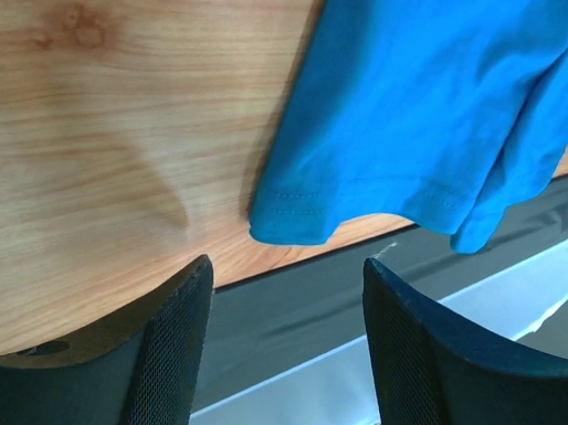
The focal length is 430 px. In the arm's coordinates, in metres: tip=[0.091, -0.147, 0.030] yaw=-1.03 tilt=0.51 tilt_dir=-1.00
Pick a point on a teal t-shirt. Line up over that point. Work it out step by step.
Teal t-shirt: pixel (462, 56)
Where the gripper would land: (267, 236)
Error right in the image ≈ 0.081 m
Error up in the image ≈ 0.047 m
Image right, in the arm's axes = (cos(yaw), sin(yaw)) = (cos(-1.03), sin(-1.03)) = (0.515, -0.857)
Image up, in the arm's axes = (-sin(yaw), cos(yaw)) = (0.857, 0.515)
Move = error right · image right + error up · image up = 0.081 · (0.515, -0.857) + 0.047 · (0.857, 0.515) = (0.082, -0.045) m
New position = tip + move = (0.091, -0.147) + (0.082, -0.045) = (0.173, -0.192) m
Length of the move = √(0.082² + (-0.045)²) = 0.094 m
Lined up before moving (within 0.02 m)? 0.094 ≥ 0.02, so no
